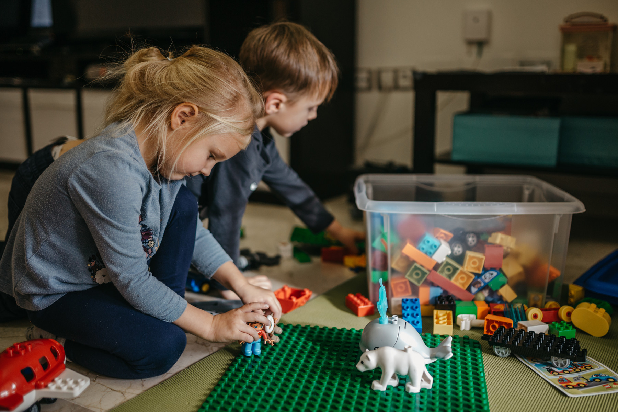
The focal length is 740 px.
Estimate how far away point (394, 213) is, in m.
1.269
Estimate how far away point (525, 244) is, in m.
1.278
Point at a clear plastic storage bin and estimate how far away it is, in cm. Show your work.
Position in the image: (465, 237)
Endpoints: (367, 231), (567, 242)
Span in the image = sqrt((567 - 367)^2 + (242 - 231)^2) = 200 px
Real span ≈ 35.0 cm
Depth = focal length * real span / span in the image = 740 * 35.0 / 200 = 129.5 cm
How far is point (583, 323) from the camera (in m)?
1.219
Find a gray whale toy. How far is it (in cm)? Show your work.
Position in the image: (398, 333)
Endpoints: (369, 322), (451, 356)
Span in the image = sqrt((451 - 369)^2 + (356 - 322)^2) = 89 px
Real span ≈ 13.0 cm
Depth = focal length * real span / span in the image = 740 * 13.0 / 89 = 108.1 cm
